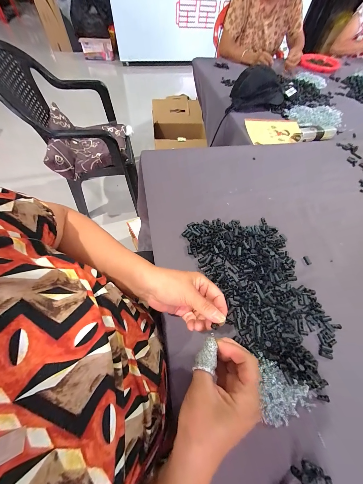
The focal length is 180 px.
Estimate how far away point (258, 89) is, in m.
0.656
